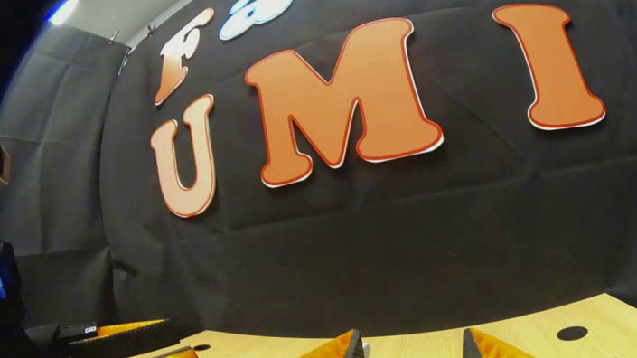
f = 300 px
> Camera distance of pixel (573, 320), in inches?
11.1 in
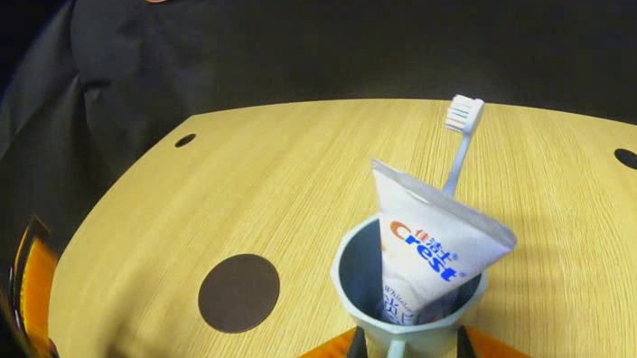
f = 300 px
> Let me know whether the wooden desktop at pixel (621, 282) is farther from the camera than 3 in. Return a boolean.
true
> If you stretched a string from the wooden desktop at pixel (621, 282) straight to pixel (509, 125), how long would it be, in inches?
11.4 in
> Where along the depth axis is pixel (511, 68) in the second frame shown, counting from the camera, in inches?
13.6 in
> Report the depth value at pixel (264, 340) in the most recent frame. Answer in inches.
7.2 in
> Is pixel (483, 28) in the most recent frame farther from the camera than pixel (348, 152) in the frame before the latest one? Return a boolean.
false
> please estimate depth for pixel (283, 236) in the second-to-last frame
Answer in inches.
23.2 in
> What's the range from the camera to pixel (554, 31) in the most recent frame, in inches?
10.1 in
